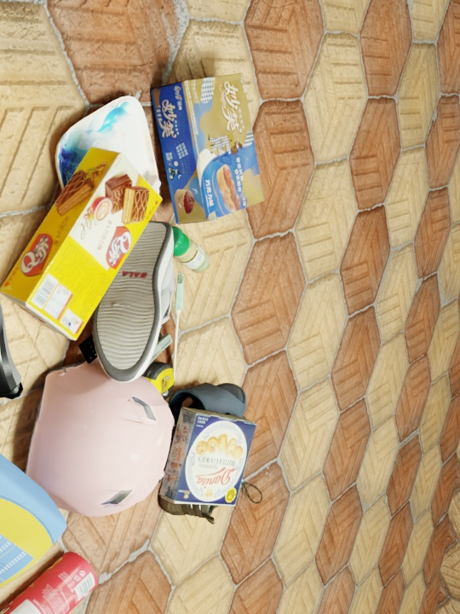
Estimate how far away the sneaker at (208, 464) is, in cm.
138.2
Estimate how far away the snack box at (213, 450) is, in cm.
125.4
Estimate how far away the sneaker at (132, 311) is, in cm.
113.4
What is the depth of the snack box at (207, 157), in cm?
119.0
